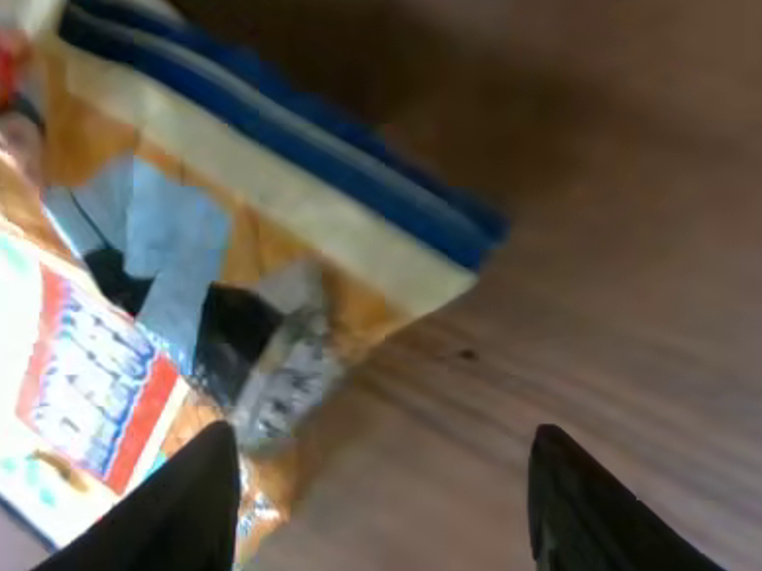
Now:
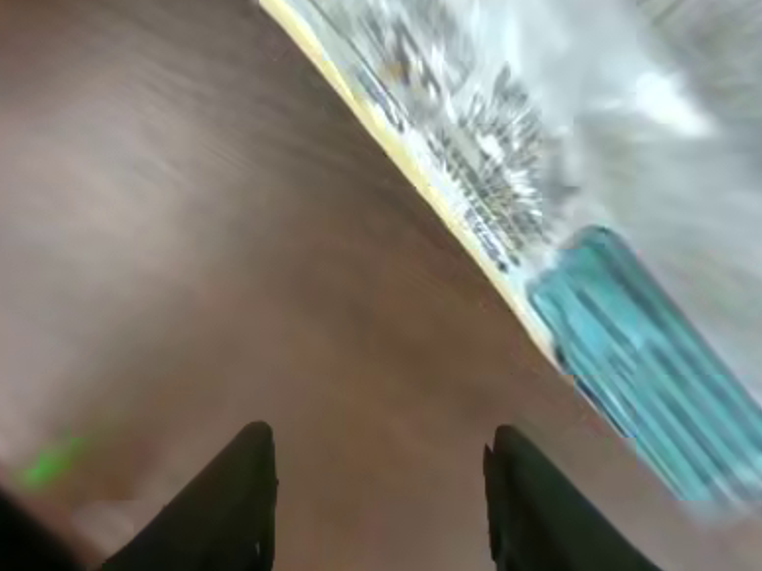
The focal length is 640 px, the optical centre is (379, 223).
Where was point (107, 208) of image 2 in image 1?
hidden
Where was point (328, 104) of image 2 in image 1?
hidden
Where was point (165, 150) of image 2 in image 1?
hidden
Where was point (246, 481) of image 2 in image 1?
on the gripper
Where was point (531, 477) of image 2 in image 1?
on the gripper
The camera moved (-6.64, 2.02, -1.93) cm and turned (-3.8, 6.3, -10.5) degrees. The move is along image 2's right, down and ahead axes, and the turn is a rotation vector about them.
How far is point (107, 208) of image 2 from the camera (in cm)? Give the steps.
Same point in image 1: hidden, so can't triangulate
Depth ≈ 25.0 cm
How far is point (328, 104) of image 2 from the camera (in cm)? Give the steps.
Same point in image 1: hidden, so can't triangulate
Depth ≈ 19.1 cm
